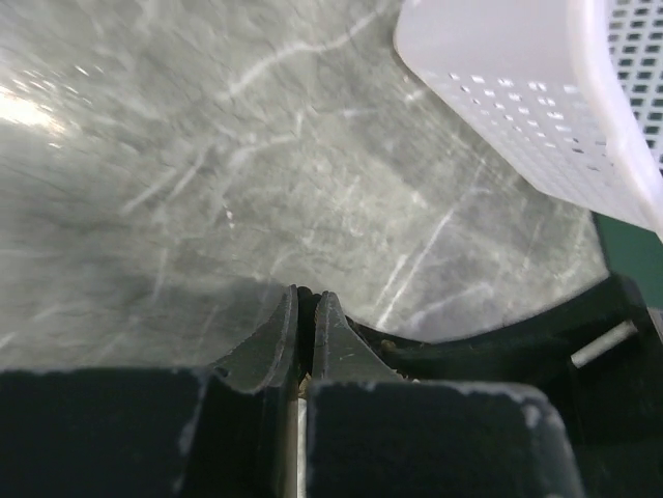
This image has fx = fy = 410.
Of the surface at column 537, row 173 and the surface at column 86, row 322, the one farther from the camera is the surface at column 537, row 173.
The camera is separated from the surface at column 102, row 52 by 0.13 meters.
Comparing how far the surface at column 473, row 244 and the surface at column 145, row 106 are from the camera, the nearer is the surface at column 145, row 106.
The surface at column 24, row 144 has a depth from the camera of 0.12 meters.
The estimated depth of the surface at column 555, row 231 from the camera is 0.36 meters.
